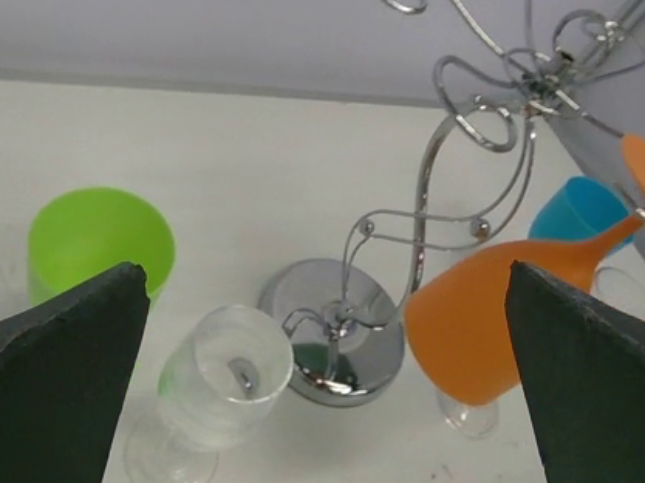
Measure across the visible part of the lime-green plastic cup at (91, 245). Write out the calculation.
Actual span ≈ 8.2 cm
Endpoints: (28, 246), (173, 244)
Span in pixels = √((173 - 28)² + (246 - 244)²) = 145 px
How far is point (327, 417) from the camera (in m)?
0.523
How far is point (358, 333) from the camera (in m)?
0.568
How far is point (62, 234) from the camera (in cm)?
37.8
